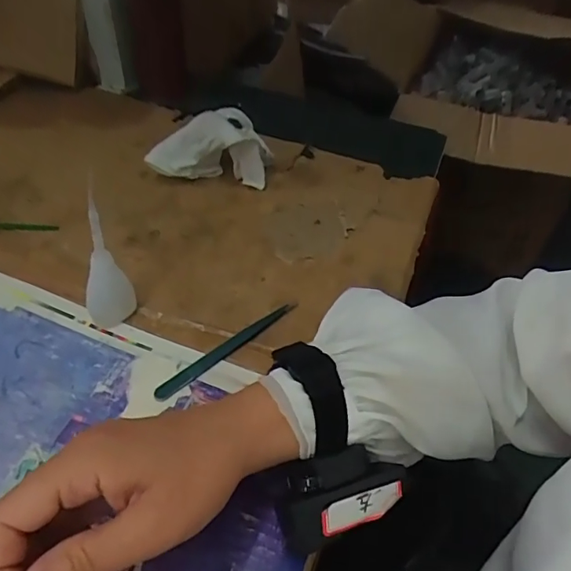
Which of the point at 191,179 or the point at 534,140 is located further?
the point at 534,140

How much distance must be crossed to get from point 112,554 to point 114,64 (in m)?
0.579

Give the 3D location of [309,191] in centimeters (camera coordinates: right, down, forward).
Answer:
(2.5, -9.8, 49.9)

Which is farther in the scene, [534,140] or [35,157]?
[534,140]

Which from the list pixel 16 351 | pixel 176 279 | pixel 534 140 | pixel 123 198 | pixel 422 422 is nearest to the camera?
pixel 422 422

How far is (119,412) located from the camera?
319 millimetres

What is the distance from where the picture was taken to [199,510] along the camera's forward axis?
212 mm

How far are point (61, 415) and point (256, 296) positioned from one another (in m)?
0.165

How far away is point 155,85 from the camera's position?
65.6cm

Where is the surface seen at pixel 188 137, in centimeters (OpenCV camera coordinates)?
(-9.3, -14.3, 46.2)

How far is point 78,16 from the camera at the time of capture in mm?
561

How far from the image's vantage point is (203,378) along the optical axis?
33.9 cm

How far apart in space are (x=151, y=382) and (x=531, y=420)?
25.6 cm

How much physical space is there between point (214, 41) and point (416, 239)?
28.97 inches

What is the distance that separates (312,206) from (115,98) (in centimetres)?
29.3

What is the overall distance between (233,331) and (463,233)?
1.168 meters

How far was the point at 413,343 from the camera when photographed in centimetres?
29.6

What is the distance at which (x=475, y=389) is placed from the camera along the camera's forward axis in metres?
0.291

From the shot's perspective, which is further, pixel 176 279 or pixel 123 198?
pixel 123 198

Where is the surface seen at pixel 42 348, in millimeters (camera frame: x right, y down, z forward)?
(-175, 45, 346)

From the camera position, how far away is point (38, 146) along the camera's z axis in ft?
1.647

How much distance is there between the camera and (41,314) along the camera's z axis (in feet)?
1.199

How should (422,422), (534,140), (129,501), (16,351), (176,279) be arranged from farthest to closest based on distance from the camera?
(534,140)
(176,279)
(16,351)
(422,422)
(129,501)
